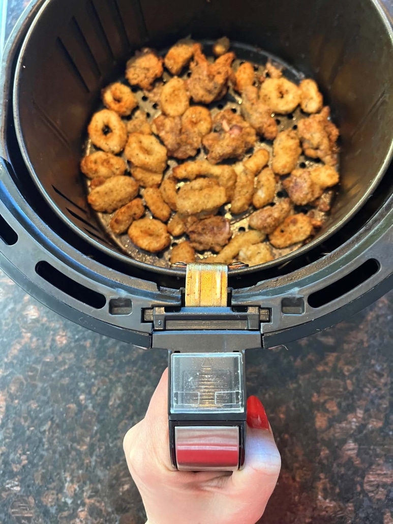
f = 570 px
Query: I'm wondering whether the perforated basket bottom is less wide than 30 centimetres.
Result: yes
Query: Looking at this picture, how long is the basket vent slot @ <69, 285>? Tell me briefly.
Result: Around 4.5 centimetres, longest side.
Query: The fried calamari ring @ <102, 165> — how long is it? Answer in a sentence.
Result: It's about 3.6 centimetres long.
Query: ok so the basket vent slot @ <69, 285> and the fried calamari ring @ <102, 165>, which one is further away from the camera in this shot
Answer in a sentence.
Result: The fried calamari ring is deeper.
